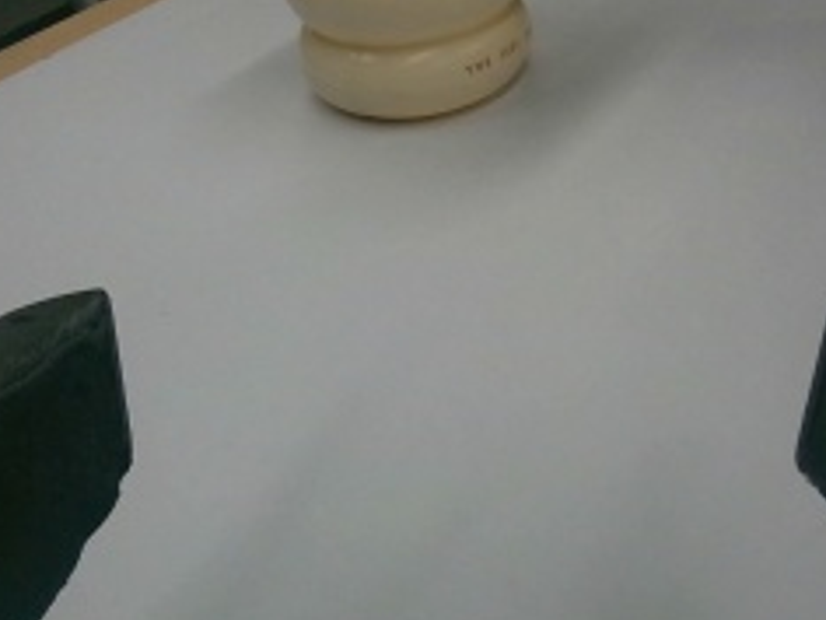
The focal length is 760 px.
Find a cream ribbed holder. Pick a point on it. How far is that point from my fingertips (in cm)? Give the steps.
Where the fingertips would meet: pixel (477, 374), depth ≈ 11.2 cm
Cream ribbed holder: pixel (407, 5), depth ≈ 28.6 cm
Ahead = object depth − fingertip depth = 28.6 − 11.2 = 17.4 cm
Right of the fingertips ≈ -1.1 cm
Down from the fingertips ≈ -13.6 cm
Straight-line distance = √(ahead² + right² + down²) = √(17.4² + (-1.1)² + (-13.6)²) = 22.1 cm
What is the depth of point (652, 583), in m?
0.170
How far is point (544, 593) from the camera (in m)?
0.171
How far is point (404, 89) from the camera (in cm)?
30.9
